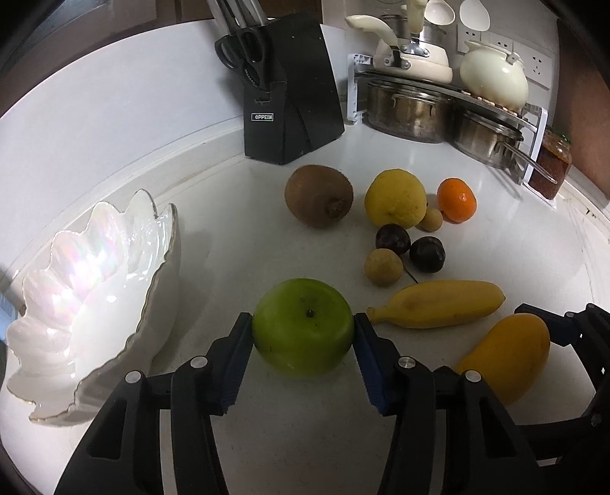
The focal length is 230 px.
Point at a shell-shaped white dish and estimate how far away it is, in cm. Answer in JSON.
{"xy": [102, 306], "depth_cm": 14.9}
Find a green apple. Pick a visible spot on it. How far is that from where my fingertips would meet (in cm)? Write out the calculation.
Where the fingertips would meet: at (301, 319), depth: about 13.1 cm
Green apple: at (301, 322), depth: about 9.7 cm
Forward = object depth - fingertip depth = 9.7 - 13.1 = -3.4 cm
Right of the fingertips: about 0.0 cm
Down from the fingertips: about -0.8 cm
Distance = sqrt(forward^2 + right^2 + down^2) = sqrt((-3.4)^2 + 0.0^2 + (-0.8)^2) = 3.5 cm
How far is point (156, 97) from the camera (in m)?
0.213
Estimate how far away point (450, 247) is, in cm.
18.4
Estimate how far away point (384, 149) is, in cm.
34.6
